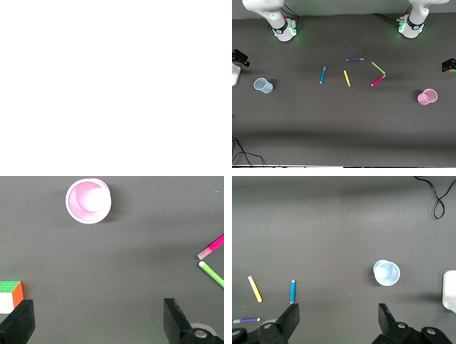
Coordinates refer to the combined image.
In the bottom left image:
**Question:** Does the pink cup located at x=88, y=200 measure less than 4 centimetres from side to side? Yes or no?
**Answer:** no

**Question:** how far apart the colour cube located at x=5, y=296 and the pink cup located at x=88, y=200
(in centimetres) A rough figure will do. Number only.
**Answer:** 31

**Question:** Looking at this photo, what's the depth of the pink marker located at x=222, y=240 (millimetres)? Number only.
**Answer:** 552

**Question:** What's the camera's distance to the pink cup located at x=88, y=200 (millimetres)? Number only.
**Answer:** 530

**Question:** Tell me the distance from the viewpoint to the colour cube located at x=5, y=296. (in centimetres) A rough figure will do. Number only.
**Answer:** 54

